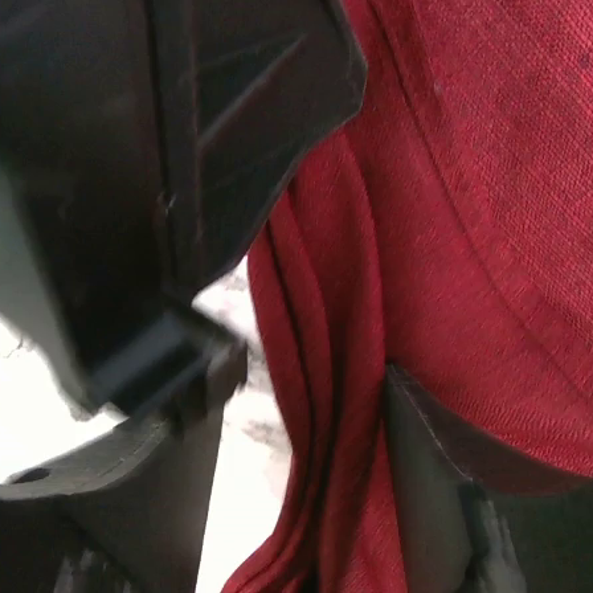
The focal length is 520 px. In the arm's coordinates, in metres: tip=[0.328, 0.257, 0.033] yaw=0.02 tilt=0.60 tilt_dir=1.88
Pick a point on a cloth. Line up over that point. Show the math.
Cloth: pixel (518, 233)
Going straight down, the gripper lands at: (301, 378)
Offset right in the picture ~ 0.058 m
Offset up in the picture ~ 0.040 m
Picture right, in the arm's axes = (cos(yaw), sin(yaw)) = (cos(0.02), sin(0.02)) = (1.000, 0.020)
Picture up, in the arm's axes = (-sin(yaw), cos(yaw)) = (-0.020, 1.000)
Move = offset right * picture right + offset up * picture up = 0.058 * (1.000, 0.020) + 0.040 * (-0.020, 1.000) = (0.057, 0.041) m
Goal = tip + move = (0.328, 0.257) + (0.057, 0.041) = (0.385, 0.298) m
Distance to move = sqrt(0.057**2 + 0.041**2) = 0.070 m
Already lined up (within 0.02 m)? 0.070 >= 0.02, so no
